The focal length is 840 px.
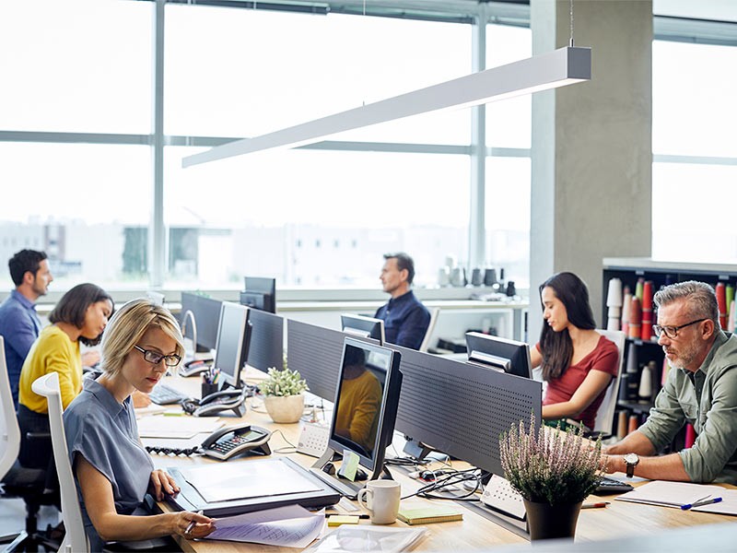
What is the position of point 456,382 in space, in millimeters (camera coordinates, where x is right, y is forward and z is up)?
(252, 2393, -302)

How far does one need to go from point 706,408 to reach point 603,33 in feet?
10.1

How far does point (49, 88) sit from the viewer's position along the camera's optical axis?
6414 mm

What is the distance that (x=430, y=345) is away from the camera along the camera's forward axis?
22.8 ft

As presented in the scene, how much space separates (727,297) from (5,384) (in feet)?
10.9

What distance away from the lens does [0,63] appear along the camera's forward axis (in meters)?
6.30

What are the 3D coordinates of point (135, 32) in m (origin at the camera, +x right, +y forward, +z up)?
(-1.84, 6.60, 1.93)

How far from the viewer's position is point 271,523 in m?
2.05

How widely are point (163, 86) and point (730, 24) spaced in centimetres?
518

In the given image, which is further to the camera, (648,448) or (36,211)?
(36,211)

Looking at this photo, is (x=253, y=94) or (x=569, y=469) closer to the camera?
(x=569, y=469)

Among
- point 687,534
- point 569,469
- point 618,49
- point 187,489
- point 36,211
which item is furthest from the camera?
point 36,211

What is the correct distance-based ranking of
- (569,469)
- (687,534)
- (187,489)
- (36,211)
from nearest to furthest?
(687,534) < (569,469) < (187,489) < (36,211)

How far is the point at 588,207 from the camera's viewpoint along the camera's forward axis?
5098mm

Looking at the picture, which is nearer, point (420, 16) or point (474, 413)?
point (474, 413)

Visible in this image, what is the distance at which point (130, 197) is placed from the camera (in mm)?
6688

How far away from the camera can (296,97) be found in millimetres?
7012

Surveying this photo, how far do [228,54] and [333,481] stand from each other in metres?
5.14

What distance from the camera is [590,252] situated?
5102mm

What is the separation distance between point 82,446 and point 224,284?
16.2 ft

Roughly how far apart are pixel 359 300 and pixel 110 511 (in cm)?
517

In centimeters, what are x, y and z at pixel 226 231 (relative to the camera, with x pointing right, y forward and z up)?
(-118, 692, 37)

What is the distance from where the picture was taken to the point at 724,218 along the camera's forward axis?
7855 millimetres
